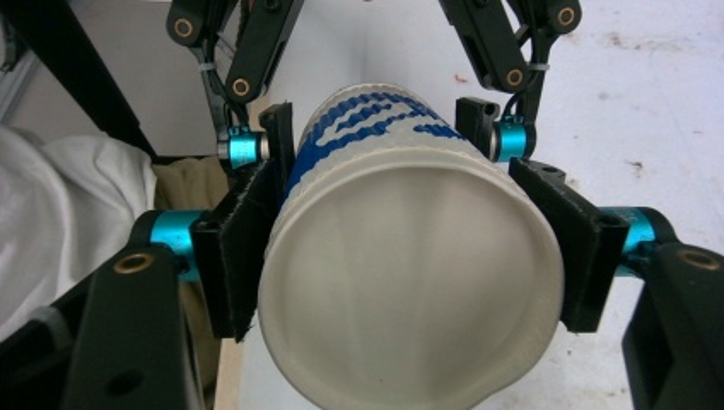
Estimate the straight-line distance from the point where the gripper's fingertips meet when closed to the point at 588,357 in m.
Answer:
0.17

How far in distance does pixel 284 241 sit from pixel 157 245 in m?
0.03

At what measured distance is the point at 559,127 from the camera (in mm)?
267

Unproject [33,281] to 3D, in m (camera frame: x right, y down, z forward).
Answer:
(-0.215, 0.050, 0.241)

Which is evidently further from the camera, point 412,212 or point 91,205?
point 91,205

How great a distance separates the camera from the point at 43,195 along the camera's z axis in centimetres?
26.9

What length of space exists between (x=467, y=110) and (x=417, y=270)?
0.08 meters

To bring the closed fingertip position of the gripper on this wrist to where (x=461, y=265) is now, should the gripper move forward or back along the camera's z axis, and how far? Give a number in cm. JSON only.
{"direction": "back", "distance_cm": 3.6}

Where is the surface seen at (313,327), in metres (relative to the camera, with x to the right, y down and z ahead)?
(-0.011, 0.027, 0.081)

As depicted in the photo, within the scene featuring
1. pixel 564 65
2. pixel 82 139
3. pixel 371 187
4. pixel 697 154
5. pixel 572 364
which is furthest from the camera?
pixel 82 139

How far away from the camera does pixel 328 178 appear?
6.9cm

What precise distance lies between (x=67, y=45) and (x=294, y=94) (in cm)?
25.2

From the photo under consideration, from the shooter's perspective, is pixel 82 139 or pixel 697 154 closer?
pixel 697 154

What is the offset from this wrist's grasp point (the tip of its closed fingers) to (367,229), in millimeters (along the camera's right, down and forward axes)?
(-8, -2, -40)

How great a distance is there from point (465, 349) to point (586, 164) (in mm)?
223

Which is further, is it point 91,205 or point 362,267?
point 91,205

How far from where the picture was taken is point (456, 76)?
288mm

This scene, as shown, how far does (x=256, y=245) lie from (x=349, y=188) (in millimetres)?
31

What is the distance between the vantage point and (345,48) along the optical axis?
0.30 metres

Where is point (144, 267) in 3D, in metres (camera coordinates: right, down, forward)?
(-0.039, 0.011, 0.066)

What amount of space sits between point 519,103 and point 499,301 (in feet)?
0.26

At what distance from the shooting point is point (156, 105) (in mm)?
1039

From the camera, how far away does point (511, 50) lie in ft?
0.38

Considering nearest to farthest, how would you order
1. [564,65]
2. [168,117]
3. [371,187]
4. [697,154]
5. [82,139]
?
[371,187] < [697,154] < [564,65] < [82,139] < [168,117]

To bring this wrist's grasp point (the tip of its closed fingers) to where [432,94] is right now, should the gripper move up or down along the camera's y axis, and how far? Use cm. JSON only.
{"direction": "up", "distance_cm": 8.9}

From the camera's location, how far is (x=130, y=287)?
6.1 centimetres

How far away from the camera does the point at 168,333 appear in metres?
0.05
